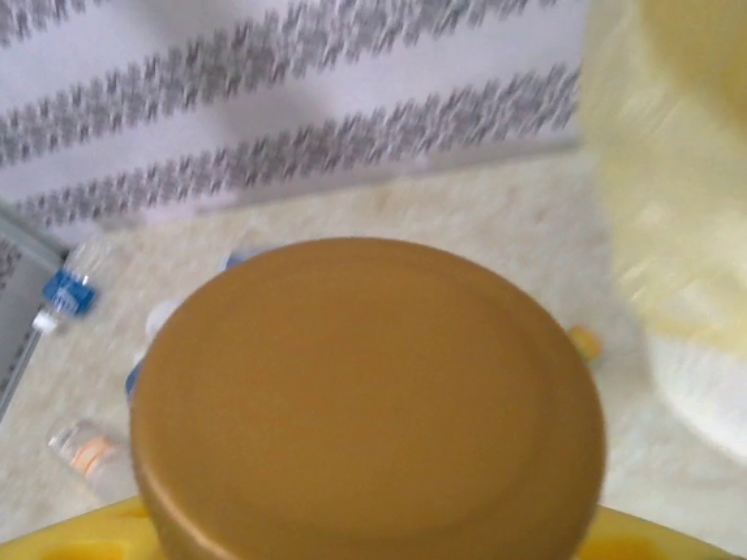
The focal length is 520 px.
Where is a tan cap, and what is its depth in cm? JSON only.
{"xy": [369, 439], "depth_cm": 5.0}
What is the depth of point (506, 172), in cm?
57.2
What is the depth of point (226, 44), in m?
0.514
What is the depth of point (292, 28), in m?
0.484
